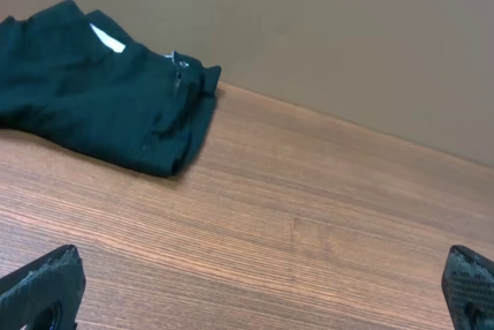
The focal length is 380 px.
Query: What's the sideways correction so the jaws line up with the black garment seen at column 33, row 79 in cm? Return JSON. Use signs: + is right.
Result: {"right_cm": -26.0}
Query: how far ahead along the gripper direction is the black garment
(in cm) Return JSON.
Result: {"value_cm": 32.6}
